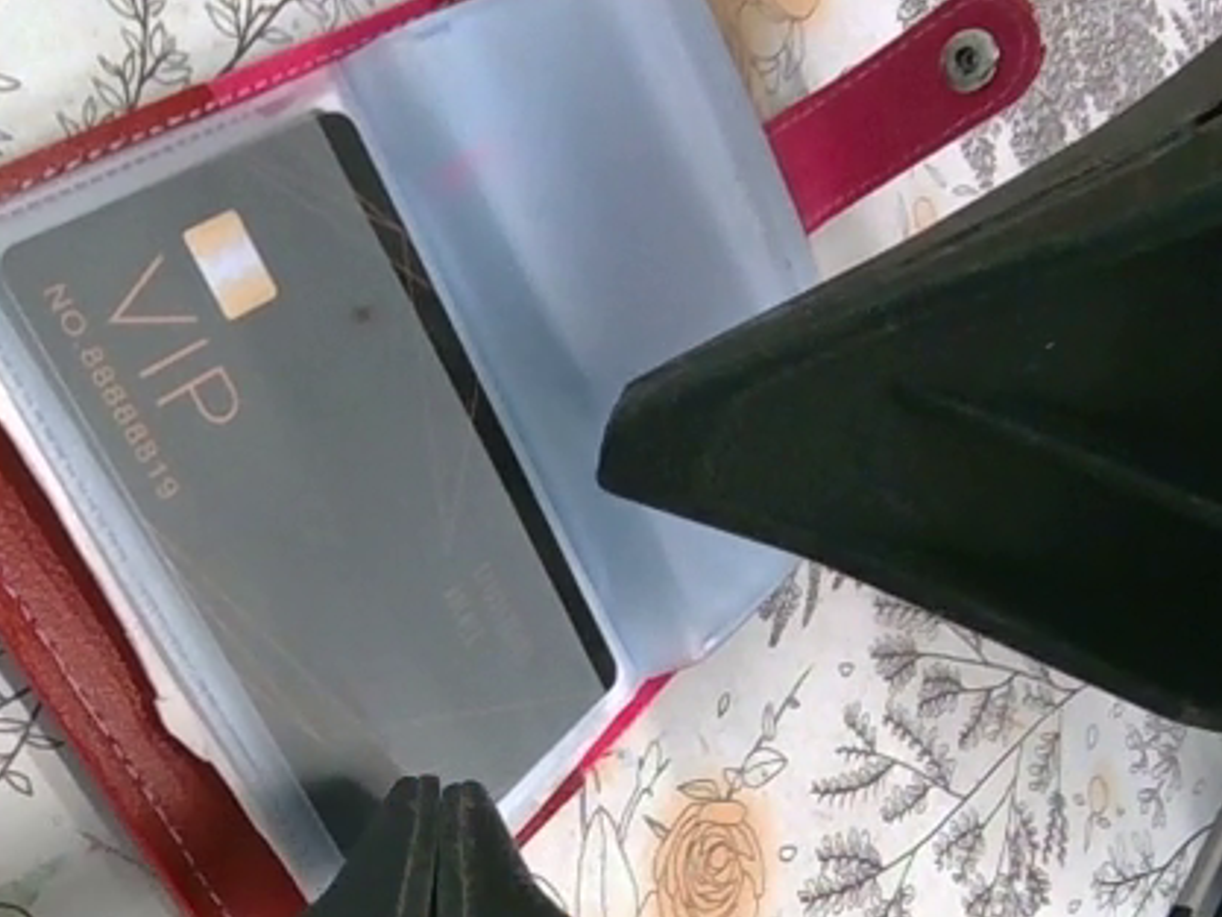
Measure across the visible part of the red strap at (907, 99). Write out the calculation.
Real size ≈ 1.9 cm
Edge pixels: (877, 54), (938, 147)
Apparent size = √((938 − 877)² + (147 − 54)²) = 111 px
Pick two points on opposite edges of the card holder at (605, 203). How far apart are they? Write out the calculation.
Real size ≈ 9.8 cm
Edge pixels: (340, 34), (658, 675)
Apparent size = √((658 − 340)² + (675 − 34)²) = 716 px
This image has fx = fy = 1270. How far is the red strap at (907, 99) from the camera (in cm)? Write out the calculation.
Distance from the camera = focal length × real size ÷ apparent size = 1270 × 1.9 ÷ 111 = 21.7 cm
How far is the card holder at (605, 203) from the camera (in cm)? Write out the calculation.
Distance from the camera = focal length × real size ÷ apparent size = 1270 × 9.8 ÷ 716 = 17.4 cm
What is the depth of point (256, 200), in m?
0.148
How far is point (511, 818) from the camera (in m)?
0.168
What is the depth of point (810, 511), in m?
0.154
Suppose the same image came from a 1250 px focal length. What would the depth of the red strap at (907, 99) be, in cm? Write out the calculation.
Distance from the camera = focal length × real size ÷ apparent size = 1250 × 1.9 ÷ 111 = 21.4 cm
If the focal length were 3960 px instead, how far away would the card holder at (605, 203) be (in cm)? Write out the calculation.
Distance from the camera = focal length × real size ÷ apparent size = 3960 × 9.8 ÷ 716 = 54.2 cm
